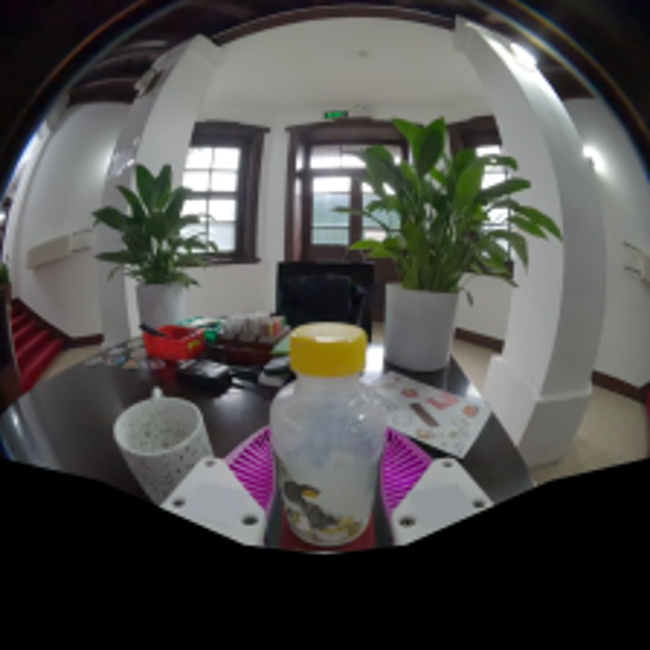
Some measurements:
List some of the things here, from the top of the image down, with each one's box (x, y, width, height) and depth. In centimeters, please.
1. green potted plant: [351, 119, 209, 252]; 44.5 cm
2. green potted plant: [93, 165, 125, 163]; 55.8 cm
3. black computer monitor: [276, 261, 98, 81]; 104.5 cm
4. red plastic basket: [142, 325, 64, 35]; 46.4 cm
5. brown storage tray: [203, 328, 87, 38]; 48.3 cm
6. black electronic device: [264, 357, 26, 17]; 41.6 cm
7. black electronic device: [177, 360, 55, 32]; 38.9 cm
8. paper sheet: [371, 371, 119, 87]; 29.1 cm
9. white speckled mug: [113, 389, 102, 116]; 20.5 cm

